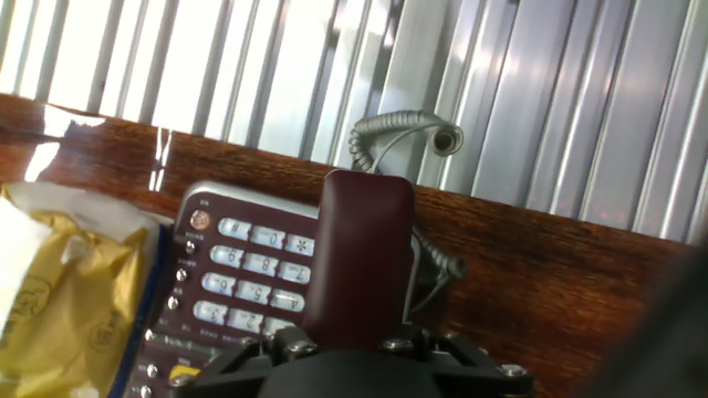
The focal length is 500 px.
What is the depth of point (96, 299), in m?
0.30
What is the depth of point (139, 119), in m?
0.37
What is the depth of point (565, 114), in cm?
35.4
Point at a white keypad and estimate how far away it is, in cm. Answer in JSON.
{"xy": [235, 228], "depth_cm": 33.2}
